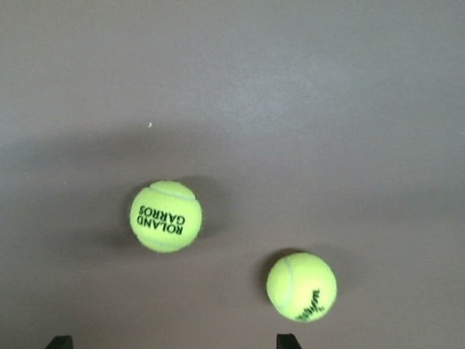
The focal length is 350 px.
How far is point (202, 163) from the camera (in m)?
0.354
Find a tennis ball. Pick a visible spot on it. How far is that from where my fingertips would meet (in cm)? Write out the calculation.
Where the fingertips would meet: pixel (175, 340), depth ≈ 16.4 cm
Tennis ball: pixel (165, 215), depth ≈ 30.5 cm
Forward = object depth − fingertip depth = 30.5 − 16.4 = 14.1 cm
Right of the fingertips ≈ -1.8 cm
Down from the fingertips ≈ -5.9 cm
Total distance = √(forward² + right² + down²) = √(14.1² + (-1.8)² + (-5.9)²) = 15.4 cm
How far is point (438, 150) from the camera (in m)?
0.349
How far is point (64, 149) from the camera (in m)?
0.350
